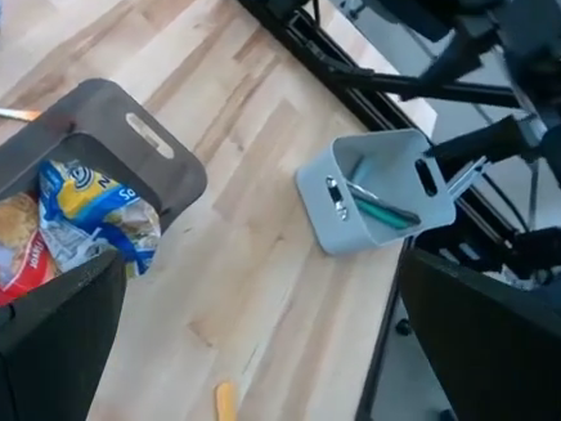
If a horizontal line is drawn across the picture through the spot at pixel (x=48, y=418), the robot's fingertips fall above it.
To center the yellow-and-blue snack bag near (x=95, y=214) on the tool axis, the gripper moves 102 mm to the left and 58 mm down.
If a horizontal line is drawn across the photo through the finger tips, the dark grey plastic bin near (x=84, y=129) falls above it.
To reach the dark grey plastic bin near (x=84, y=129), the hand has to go left.
